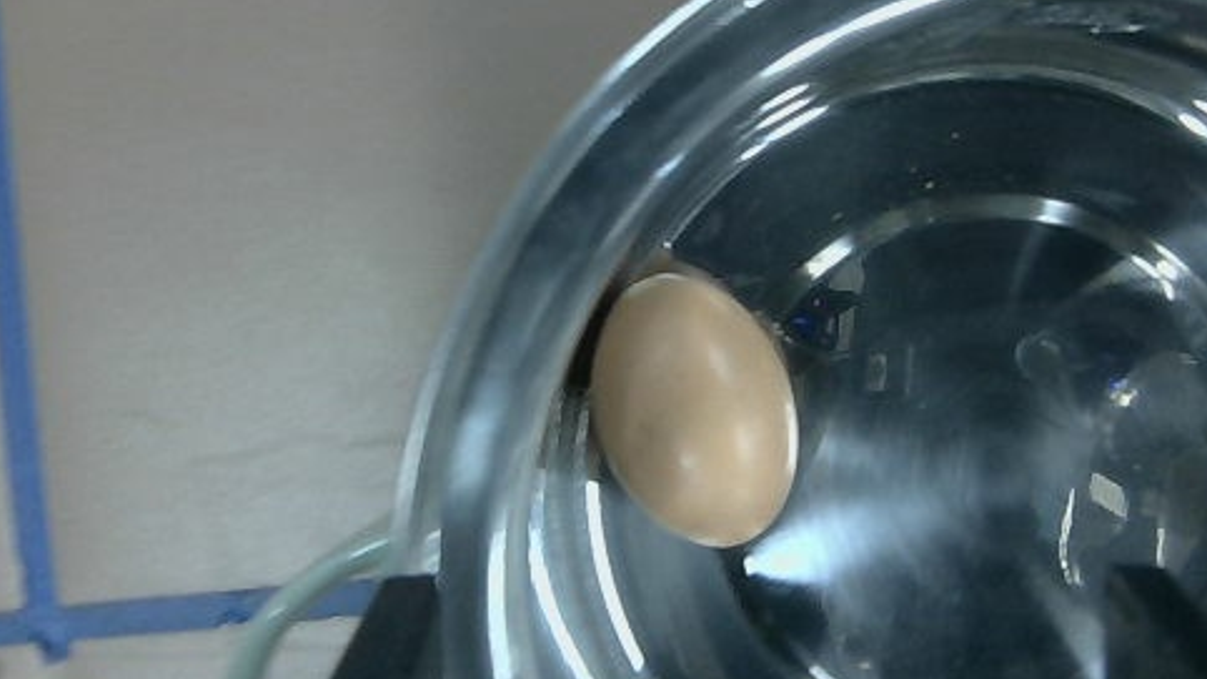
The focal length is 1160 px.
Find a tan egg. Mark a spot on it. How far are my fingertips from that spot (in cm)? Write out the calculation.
Where the fingertips would meet: pixel (765, 607), depth ≈ 16.0 cm
Tan egg: pixel (694, 407), depth ≈ 25.3 cm
Ahead = object depth − fingertip depth = 25.3 − 16.0 = 9.3 cm
Right of the fingertips ≈ -0.8 cm
Down from the fingertips ≈ -1.0 cm
Distance = √(ahead² + right² + down²) = √(9.3² + (-0.8)² + (-1.0)²) = 9.4 cm
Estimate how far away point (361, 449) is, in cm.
35.1
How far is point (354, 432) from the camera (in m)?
0.352
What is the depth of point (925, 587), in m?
0.311
